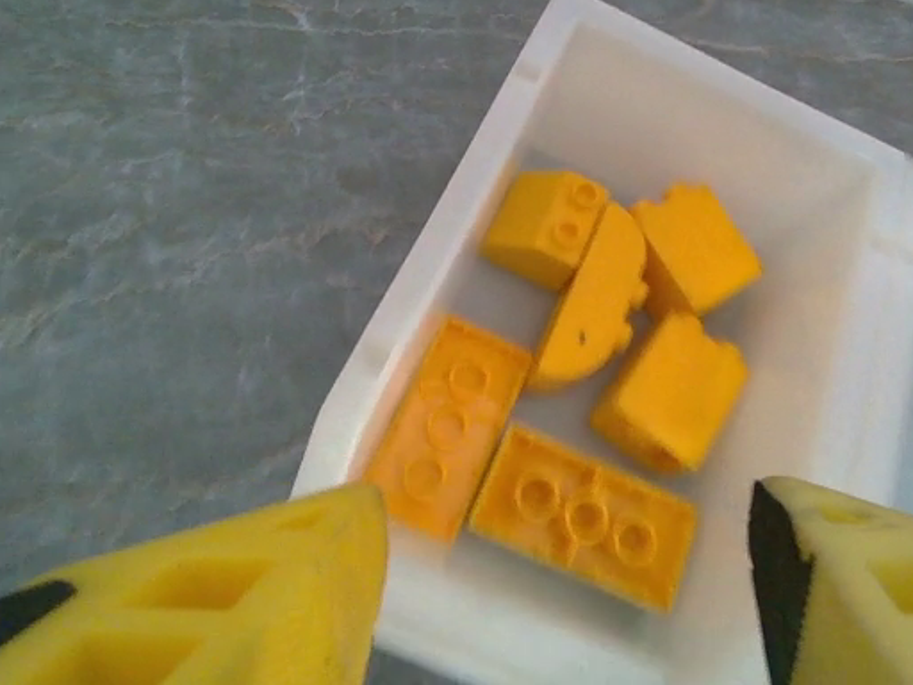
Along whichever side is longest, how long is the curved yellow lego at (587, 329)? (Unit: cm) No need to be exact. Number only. 6
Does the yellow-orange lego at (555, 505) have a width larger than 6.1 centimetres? No
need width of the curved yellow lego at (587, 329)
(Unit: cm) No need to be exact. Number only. 2
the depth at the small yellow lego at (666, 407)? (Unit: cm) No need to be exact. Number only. 21
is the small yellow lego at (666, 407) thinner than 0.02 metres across No
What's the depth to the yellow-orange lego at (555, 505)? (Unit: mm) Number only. 206
